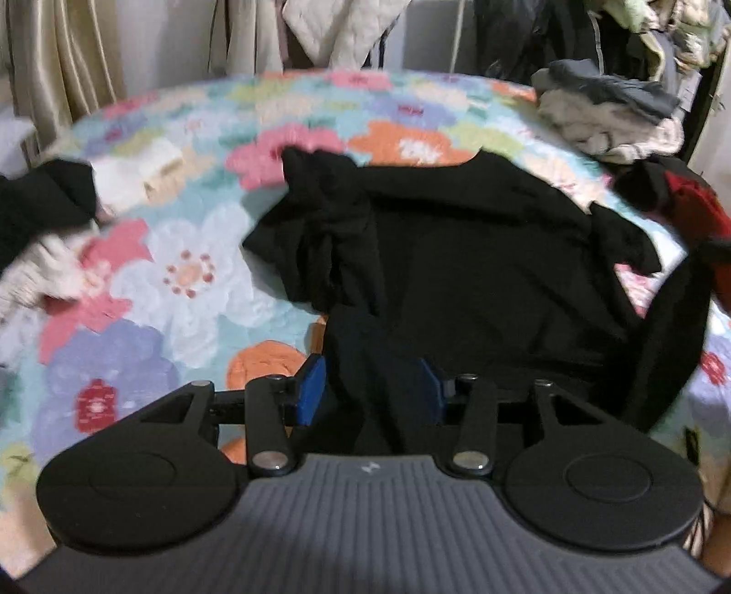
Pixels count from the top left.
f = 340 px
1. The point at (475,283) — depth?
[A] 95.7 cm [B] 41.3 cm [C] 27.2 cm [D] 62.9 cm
C
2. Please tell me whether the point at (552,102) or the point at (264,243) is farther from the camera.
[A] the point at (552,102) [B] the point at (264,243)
A
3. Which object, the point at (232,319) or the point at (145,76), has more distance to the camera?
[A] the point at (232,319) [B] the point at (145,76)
B
